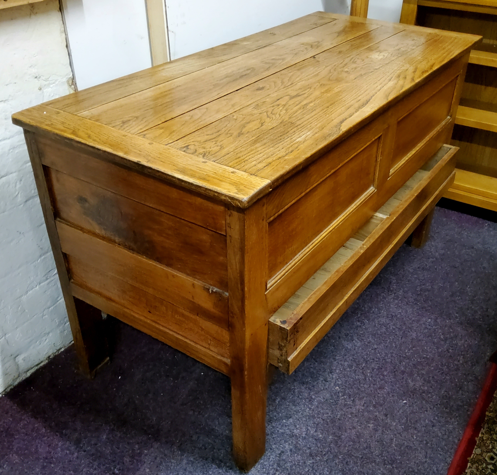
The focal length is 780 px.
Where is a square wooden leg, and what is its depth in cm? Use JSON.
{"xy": [248, 331], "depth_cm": 179.0}
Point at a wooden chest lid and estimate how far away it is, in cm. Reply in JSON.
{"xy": [249, 102], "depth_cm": 199.4}
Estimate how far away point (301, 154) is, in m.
1.741
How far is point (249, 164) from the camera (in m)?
1.701
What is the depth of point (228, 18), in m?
2.641
